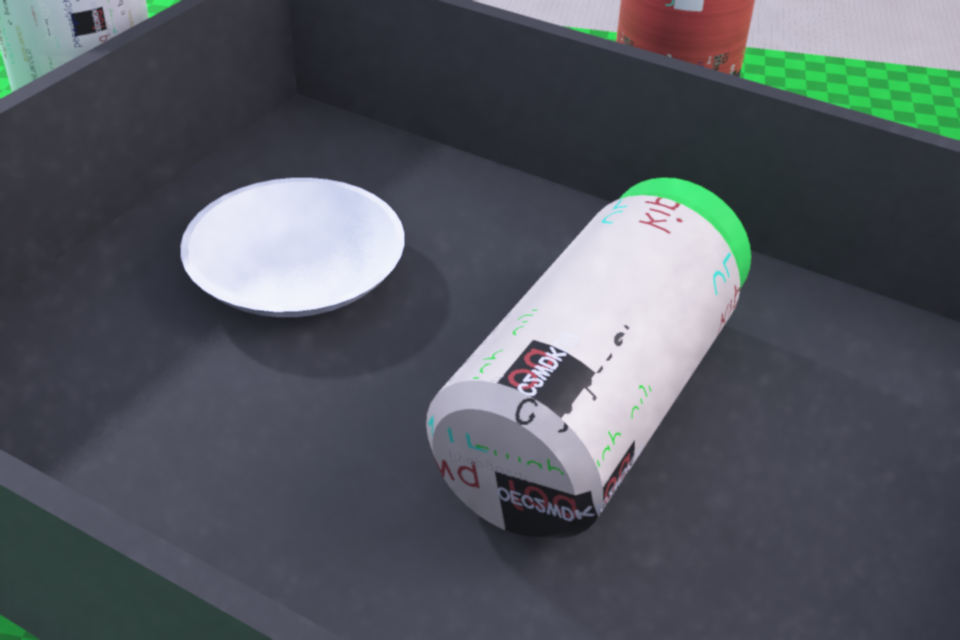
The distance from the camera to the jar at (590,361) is 34 cm.
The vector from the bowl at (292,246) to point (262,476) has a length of 12 cm.
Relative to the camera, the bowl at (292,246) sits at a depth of 47 cm.
